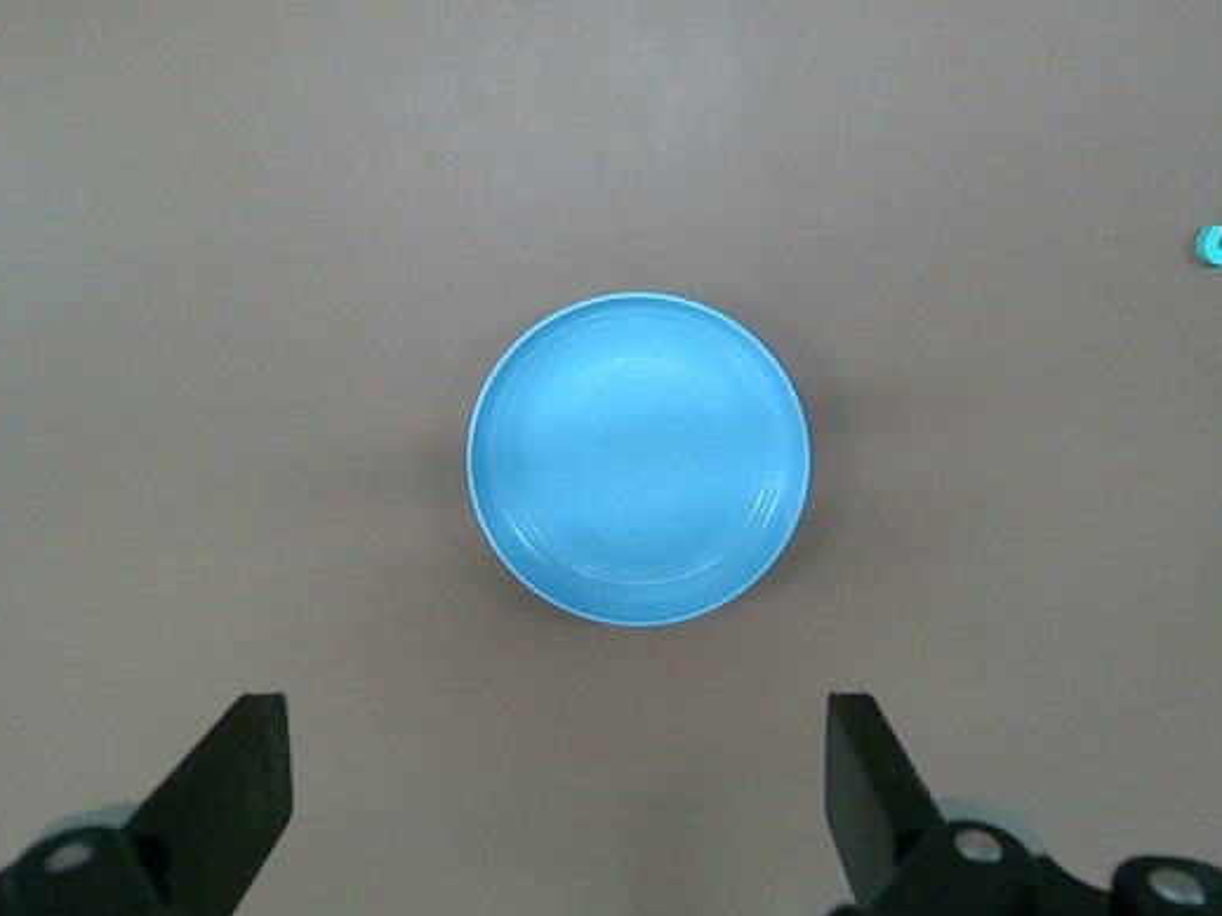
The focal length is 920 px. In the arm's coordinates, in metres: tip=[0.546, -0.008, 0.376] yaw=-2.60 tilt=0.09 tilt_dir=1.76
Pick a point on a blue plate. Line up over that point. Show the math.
Blue plate: pixel (639, 434)
Where the gripper would land: (620, 361)
Offset right in the image ≈ 0.010 m
Offset up in the image ≈ -0.045 m
Image right, in the arm's axes = (cos(yaw), sin(yaw)) = (cos(-2.60), sin(-2.60)) = (-0.857, -0.516)
Image up, in the arm's axes = (-sin(yaw), cos(yaw)) = (0.516, -0.857)
Move = offset right × image right + offset up × image up = 0.010 × (-0.857, -0.516) + (-0.045) × (0.516, -0.857) = (-0.032, 0.033) m
Goal = tip + move = (0.546, -0.008) + (-0.032, 0.033) = (0.514, 0.025) m
Length of the move = √((-0.032)² + 0.033²) = 0.046 m
Lined up to begin with (within 0.02 m)? 0.046 ≥ 0.02, so no
